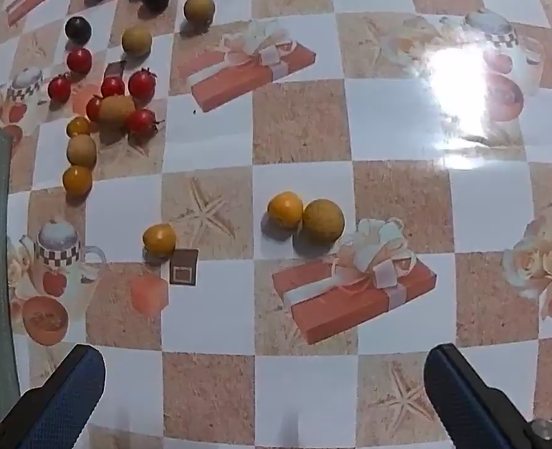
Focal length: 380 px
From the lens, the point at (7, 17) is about 33.3 centimetres away.
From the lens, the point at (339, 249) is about 24.3 centimetres away.
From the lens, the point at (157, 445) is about 23.3 centimetres away.
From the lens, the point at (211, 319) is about 24.7 centimetres away.
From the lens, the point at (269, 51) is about 27.1 centimetres away.
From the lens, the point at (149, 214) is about 26.4 centimetres away.
